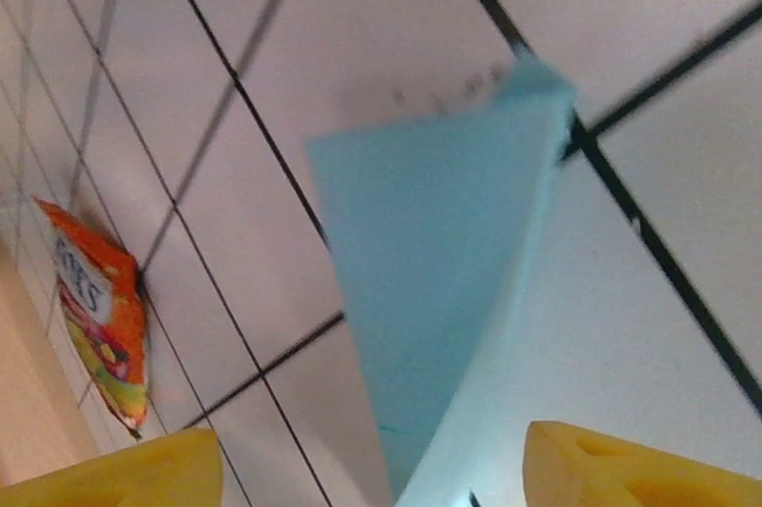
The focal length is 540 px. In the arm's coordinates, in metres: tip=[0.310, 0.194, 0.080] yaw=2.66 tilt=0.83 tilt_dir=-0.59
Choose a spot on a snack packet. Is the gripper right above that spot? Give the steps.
Snack packet: at (103, 310)
Spot straight below the gripper: (570, 319)
Offset right in the picture ≈ -0.293 m
Offset up in the picture ≈ -0.093 m
Picture right, in the arm's axes = (cos(yaw), sin(yaw)) = (cos(2.66), sin(2.66)) = (-0.886, 0.463)
Picture up, in the arm's axes = (-sin(yaw), cos(yaw)) = (-0.463, -0.886)
Move = offset right * picture right + offset up * picture up = -0.293 * (-0.886, 0.463) + (-0.093) * (-0.463, -0.886) = (0.303, -0.053) m
Goal = tip + move = (0.310, 0.194) + (0.303, -0.053) = (0.613, 0.141) m
Length of the move = sqrt(0.303^2 + (-0.053)^2) = 0.308 m
Lined up (within 0.02 m)? 0.308 >= 0.02, so no
